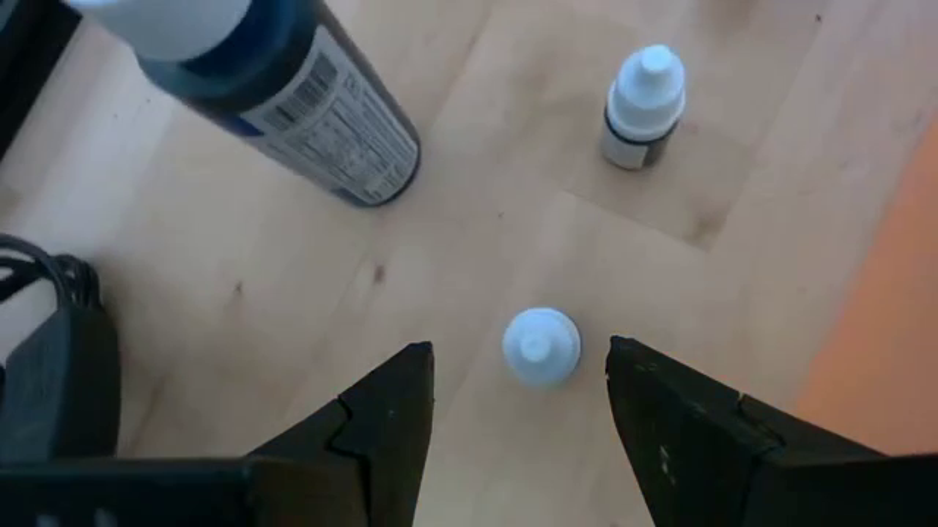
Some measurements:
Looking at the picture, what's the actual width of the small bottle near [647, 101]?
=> The breadth of the small bottle near [647, 101] is about 1.8 cm.
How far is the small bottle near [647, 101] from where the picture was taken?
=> Seen from the camera, the small bottle near [647, 101] lies at a depth of 10.6 cm.
